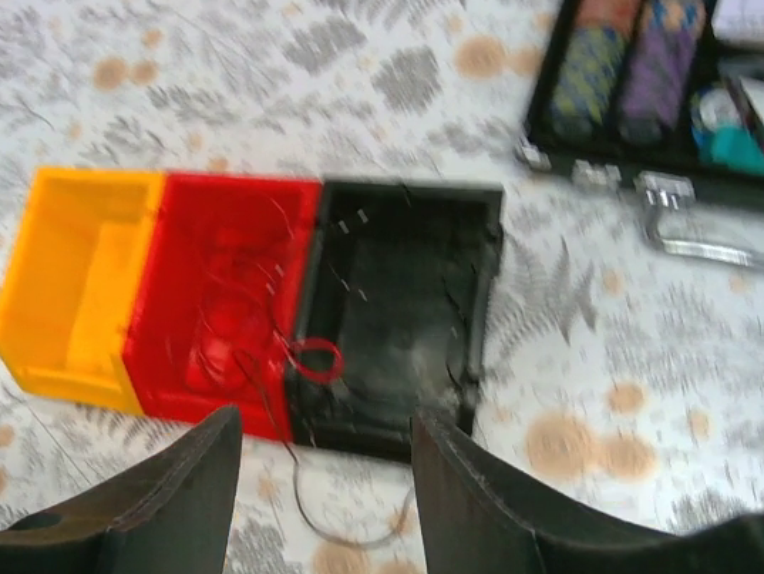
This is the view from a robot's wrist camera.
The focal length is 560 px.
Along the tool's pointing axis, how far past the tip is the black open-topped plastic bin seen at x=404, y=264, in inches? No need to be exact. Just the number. 9
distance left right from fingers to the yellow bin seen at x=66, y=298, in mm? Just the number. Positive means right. -227
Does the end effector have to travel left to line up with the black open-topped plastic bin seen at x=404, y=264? no
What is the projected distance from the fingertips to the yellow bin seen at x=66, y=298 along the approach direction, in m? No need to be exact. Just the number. 0.26
